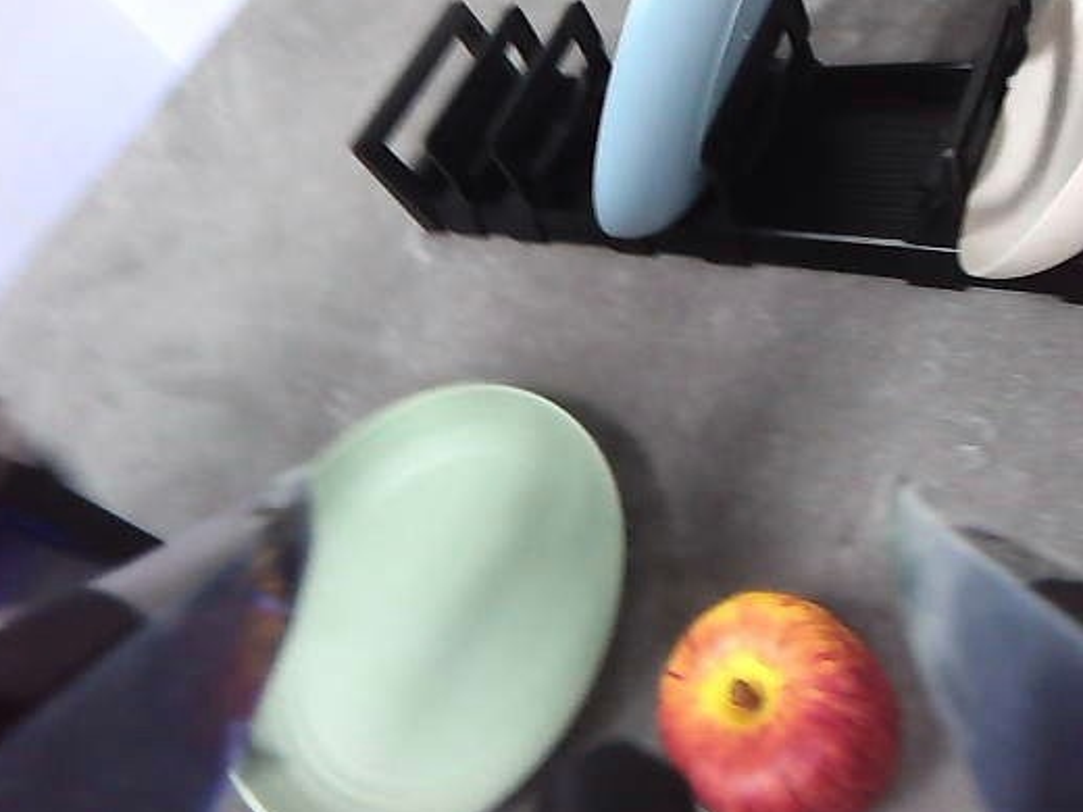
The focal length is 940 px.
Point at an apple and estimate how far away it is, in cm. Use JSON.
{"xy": [777, 704], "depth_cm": 27.2}
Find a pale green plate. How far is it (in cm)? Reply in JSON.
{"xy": [457, 606], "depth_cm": 40.9}
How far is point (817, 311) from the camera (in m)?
0.415
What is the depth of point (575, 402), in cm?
44.7
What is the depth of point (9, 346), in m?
0.726
